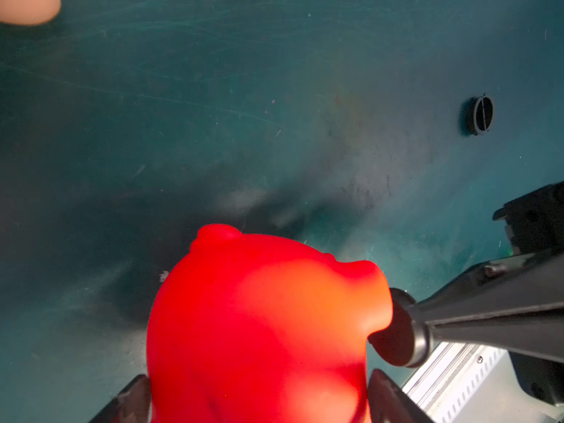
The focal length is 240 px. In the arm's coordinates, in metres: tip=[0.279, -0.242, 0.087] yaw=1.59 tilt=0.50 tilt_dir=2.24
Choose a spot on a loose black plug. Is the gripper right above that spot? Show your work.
Loose black plug: pixel (480, 114)
Spot straight below the gripper: (259, 366)
Offset right in the picture ≈ 0.263 m
Offset up in the picture ≈ 0.124 m
Picture right, in the arm's axes = (cos(yaw), sin(yaw)) = (cos(1.59), sin(1.59)) = (-0.019, 1.000)
Picture up, in the arm's axes = (-sin(yaw), cos(yaw)) = (-1.000, -0.019)
Move = offset right · picture right + offset up · picture up = 0.263 · (-0.019, 1.000) + 0.124 · (-1.000, -0.019) = (-0.129, 0.261) m
Goal = tip + move = (0.279, -0.242) + (-0.129, 0.261) = (0.150, 0.019) m
Distance to move = √((-0.129)² + 0.261²) = 0.291 m
Lined up (within 0.02 m)? 0.291 ≥ 0.02, so no
